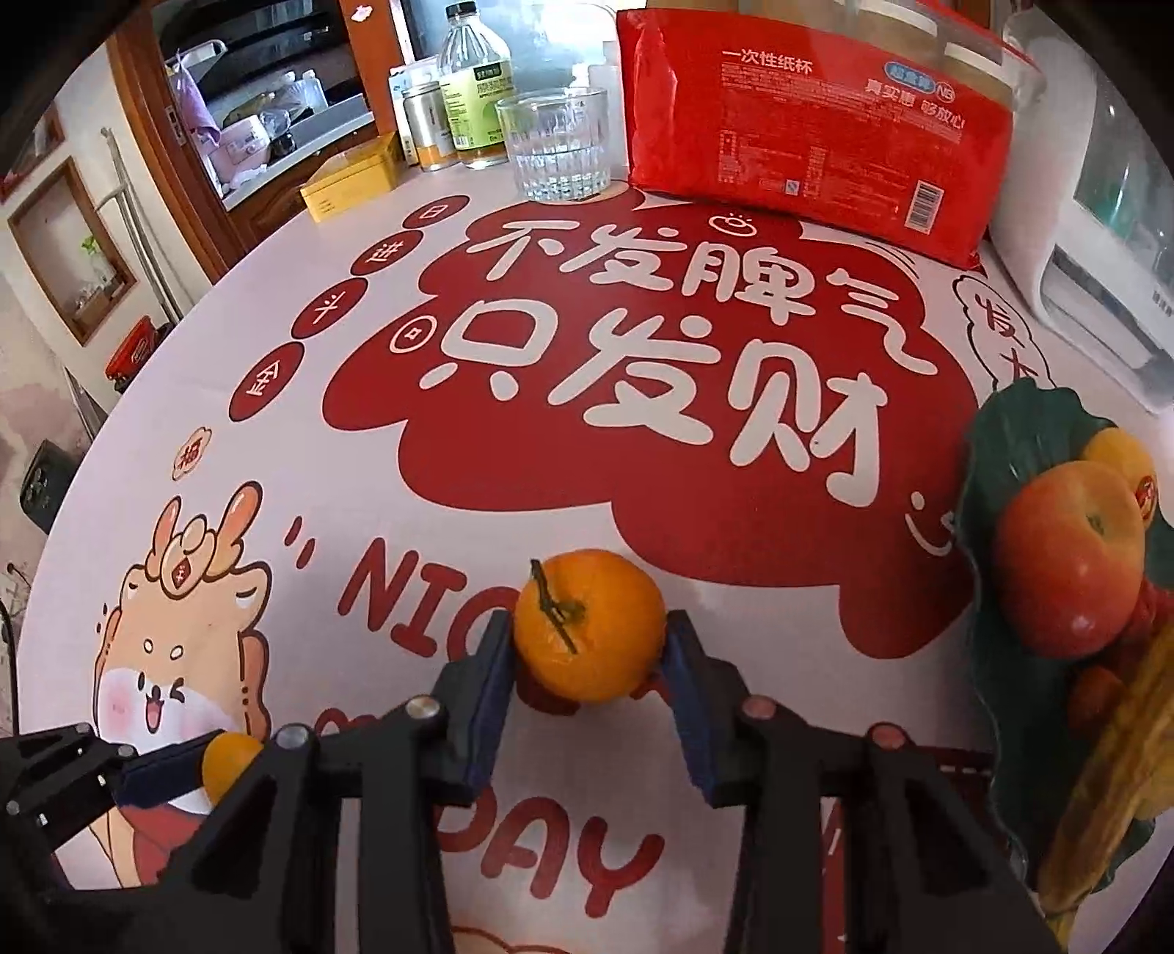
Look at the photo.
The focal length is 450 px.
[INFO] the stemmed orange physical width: 1.5 inches.
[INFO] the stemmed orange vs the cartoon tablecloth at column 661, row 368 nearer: The stemmed orange.
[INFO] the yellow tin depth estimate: 13.2 inches.
